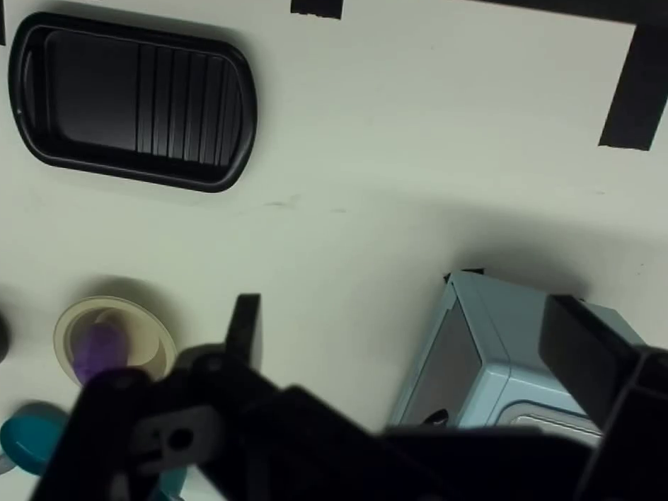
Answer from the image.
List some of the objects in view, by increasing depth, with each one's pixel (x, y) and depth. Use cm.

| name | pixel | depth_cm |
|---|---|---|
| light blue toy oven | [479, 364] | 41.9 |
| black baking pan | [113, 100] | 55.3 |
| purple toy eggplant | [101, 347] | 63.6 |
| beige bowl | [152, 349] | 67.4 |

